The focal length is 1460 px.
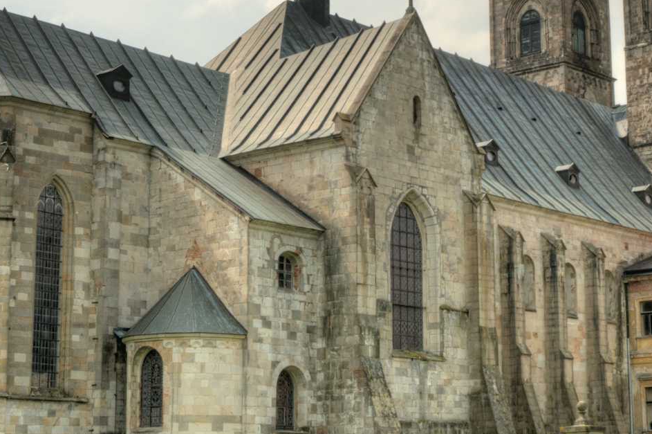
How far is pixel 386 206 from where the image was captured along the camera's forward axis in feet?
143

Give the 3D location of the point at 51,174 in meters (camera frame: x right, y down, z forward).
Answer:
(-7.61, -1.18, 40.77)

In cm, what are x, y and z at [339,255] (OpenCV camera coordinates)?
(38, 109, 4217)

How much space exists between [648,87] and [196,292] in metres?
34.4

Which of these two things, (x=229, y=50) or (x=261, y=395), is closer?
(x=261, y=395)

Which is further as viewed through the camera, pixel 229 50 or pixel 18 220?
pixel 229 50

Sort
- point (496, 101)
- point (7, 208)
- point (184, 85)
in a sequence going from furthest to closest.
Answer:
point (496, 101) → point (184, 85) → point (7, 208)

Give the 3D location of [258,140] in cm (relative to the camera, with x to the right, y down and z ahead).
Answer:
(-208, -238, 4524)

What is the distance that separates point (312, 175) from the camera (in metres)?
43.5

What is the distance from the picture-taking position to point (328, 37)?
5344cm

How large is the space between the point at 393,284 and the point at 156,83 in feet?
33.3

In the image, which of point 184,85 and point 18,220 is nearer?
point 18,220

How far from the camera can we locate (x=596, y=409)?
173 ft

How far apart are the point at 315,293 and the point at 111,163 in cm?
689

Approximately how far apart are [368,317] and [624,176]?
24895mm

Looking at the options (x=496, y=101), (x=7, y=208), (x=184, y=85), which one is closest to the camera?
(x=7, y=208)

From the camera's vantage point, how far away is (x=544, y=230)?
5271cm

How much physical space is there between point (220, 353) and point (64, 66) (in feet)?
35.1

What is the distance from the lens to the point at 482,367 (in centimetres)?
4530

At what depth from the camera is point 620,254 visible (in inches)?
2225

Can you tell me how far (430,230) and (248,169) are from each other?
5984mm

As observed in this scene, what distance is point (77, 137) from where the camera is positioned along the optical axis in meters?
41.7

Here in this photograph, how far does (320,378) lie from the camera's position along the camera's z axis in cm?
4135
